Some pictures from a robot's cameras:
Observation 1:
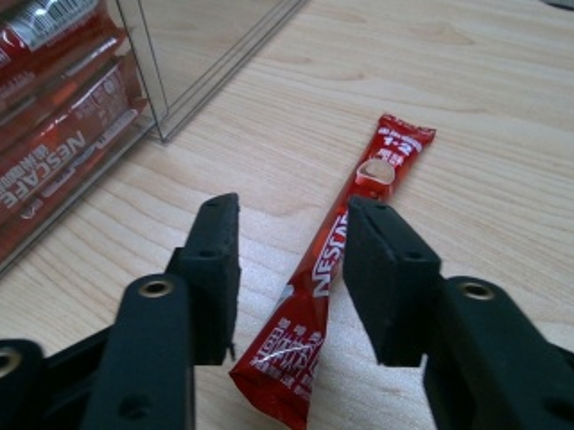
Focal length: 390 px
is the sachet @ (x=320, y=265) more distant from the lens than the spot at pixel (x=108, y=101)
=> No.
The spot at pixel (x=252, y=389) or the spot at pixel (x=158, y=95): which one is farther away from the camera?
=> The spot at pixel (x=158, y=95).
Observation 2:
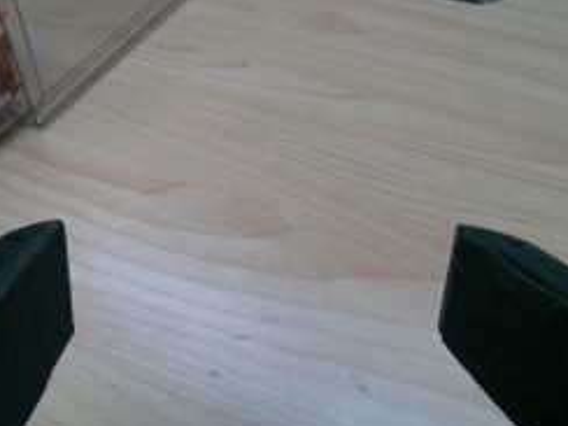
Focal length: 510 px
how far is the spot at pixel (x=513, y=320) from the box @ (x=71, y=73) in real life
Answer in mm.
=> 240 mm.
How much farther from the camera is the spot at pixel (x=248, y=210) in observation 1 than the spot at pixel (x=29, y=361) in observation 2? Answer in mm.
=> 91 mm.
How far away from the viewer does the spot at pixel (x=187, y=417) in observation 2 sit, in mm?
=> 152 mm.
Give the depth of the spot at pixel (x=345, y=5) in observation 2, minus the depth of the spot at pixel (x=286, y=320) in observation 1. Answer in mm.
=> 212 mm.
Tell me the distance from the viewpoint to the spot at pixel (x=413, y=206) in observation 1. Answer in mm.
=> 167 mm.
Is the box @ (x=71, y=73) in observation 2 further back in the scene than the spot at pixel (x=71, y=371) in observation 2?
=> Yes.
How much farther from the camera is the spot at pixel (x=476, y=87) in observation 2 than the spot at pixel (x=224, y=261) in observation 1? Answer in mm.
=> 208 mm.
